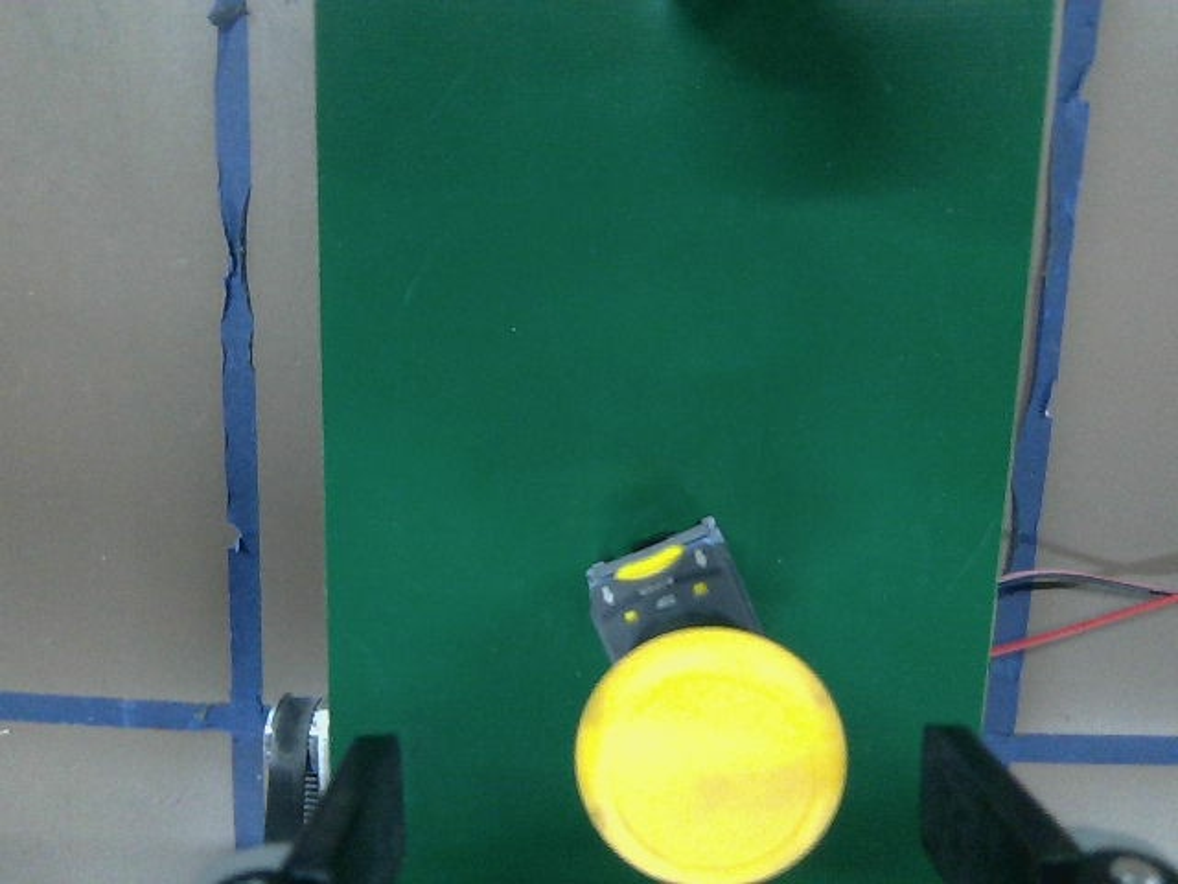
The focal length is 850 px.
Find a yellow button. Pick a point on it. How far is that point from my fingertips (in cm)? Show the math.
Where the fingertips would meet: at (657, 757), depth: about 16.0 cm
Yellow button: at (709, 737), depth: about 13.6 cm
Forward = object depth - fingertip depth = 13.6 - 16.0 = -2.4 cm
Right of the fingertips: about 0.7 cm
Down from the fingertips: about -1.2 cm
Distance = sqrt(forward^2 + right^2 + down^2) = sqrt((-2.4)^2 + 0.7^2 + (-1.2)^2) = 2.8 cm
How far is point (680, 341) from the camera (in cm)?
18.0
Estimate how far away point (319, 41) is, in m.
0.17
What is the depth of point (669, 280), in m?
0.18
